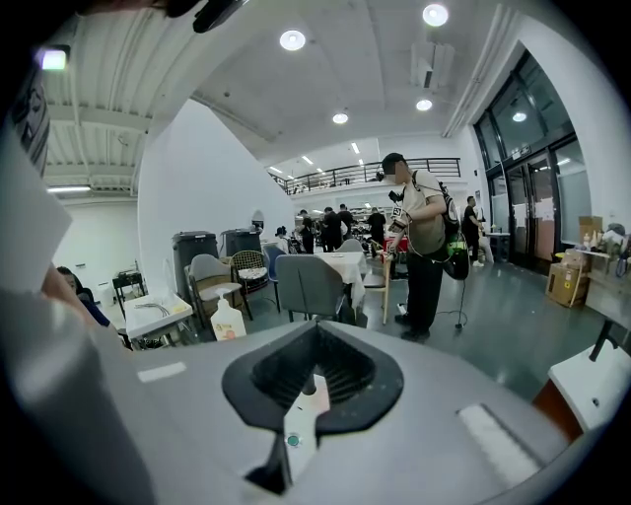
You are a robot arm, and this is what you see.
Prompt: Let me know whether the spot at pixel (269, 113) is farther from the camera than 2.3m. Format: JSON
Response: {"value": true}

